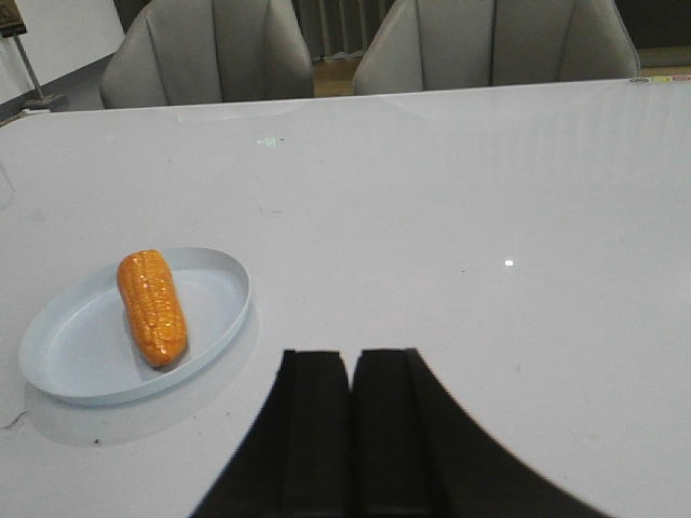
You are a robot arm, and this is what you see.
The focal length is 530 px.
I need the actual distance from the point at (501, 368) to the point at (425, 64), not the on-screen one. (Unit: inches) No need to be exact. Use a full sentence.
A straight line from the point at (501, 368) to the point at (425, 64) would be 30 in long.
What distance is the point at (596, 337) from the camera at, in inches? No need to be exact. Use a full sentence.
In camera coordinates, the point at (596, 337) has a depth of 15 in.
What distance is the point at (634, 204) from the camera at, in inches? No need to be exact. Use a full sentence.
The estimated depth of the point at (634, 204) from the camera is 20 in.
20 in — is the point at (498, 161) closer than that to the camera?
No.
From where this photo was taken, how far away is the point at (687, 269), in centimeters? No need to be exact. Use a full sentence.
The camera is separated from the point at (687, 269) by 43 cm.
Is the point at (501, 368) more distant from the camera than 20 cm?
Yes.
